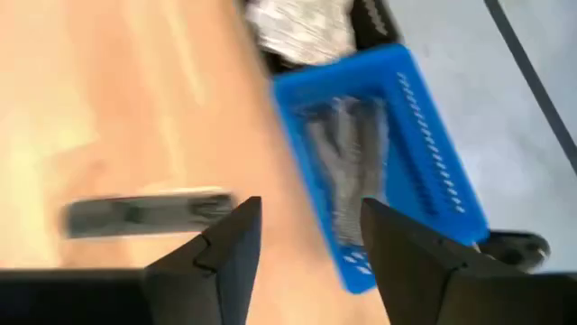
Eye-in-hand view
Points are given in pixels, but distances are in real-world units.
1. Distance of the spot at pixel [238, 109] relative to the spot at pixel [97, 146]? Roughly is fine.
Roughly 12 cm.
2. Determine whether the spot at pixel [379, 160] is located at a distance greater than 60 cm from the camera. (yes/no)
No
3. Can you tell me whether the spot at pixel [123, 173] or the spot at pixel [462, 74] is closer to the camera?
The spot at pixel [123, 173] is closer to the camera.
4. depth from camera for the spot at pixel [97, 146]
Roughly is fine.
The spot at pixel [97, 146] sits about 23 cm away.
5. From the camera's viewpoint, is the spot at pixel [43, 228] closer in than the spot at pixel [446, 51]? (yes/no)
Yes
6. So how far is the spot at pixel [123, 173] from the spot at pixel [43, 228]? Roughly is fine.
Just about 7 cm.
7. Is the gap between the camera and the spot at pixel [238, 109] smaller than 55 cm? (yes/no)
Yes
